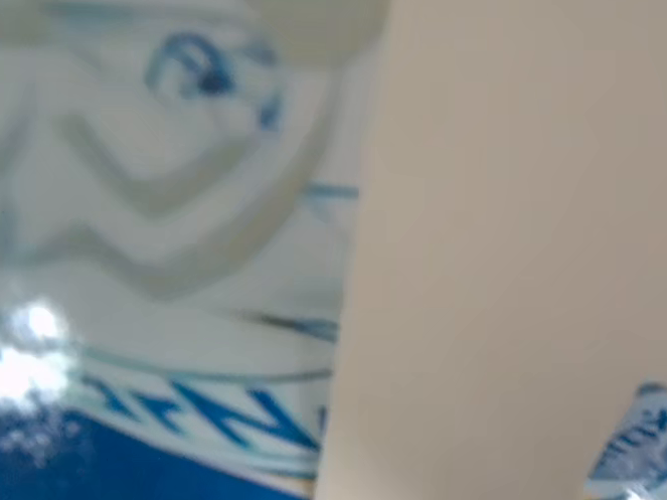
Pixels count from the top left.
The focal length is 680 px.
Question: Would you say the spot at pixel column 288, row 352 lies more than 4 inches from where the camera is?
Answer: No

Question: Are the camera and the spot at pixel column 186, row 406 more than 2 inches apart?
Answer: Yes

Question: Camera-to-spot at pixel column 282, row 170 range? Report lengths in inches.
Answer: 2.6 inches

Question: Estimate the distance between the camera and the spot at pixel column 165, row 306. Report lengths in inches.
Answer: 2.8 inches

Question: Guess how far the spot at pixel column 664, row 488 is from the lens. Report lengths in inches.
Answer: 3.2 inches

